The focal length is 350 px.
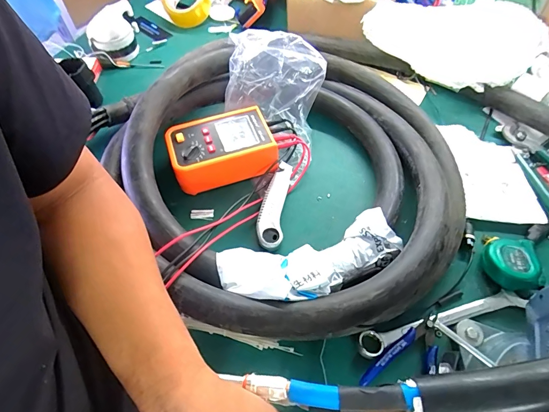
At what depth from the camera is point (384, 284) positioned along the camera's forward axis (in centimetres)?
37.6

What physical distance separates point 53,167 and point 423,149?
489mm

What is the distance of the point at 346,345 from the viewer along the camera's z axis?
406 millimetres

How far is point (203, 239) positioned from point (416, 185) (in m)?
0.305

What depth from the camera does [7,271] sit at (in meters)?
0.198

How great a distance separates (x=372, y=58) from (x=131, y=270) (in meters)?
0.665

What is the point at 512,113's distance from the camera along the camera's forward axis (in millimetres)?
618

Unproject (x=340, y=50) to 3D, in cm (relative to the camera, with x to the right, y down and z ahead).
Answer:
(13.8, -32.5, 72.3)

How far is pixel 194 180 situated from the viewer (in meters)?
0.521

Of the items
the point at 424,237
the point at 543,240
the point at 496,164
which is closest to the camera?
the point at 424,237

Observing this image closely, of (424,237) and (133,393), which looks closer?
(133,393)

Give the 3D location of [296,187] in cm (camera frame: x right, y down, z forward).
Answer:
(3.5, -3.0, 56.6)

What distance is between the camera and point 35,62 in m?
0.253

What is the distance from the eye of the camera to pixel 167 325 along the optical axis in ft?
0.893

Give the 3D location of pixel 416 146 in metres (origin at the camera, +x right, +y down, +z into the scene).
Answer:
(0.221, -0.092, 0.543)

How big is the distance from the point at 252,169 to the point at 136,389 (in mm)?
361

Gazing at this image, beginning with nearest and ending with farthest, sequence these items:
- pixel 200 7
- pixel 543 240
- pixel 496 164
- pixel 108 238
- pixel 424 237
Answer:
pixel 108 238, pixel 424 237, pixel 543 240, pixel 496 164, pixel 200 7

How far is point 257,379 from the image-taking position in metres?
0.279

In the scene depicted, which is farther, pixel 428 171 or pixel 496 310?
pixel 428 171

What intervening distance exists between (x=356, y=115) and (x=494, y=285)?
1.099 feet

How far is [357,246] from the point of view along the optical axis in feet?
1.444

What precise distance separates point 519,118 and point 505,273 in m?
0.332

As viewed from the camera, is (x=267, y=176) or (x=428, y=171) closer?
(x=428, y=171)
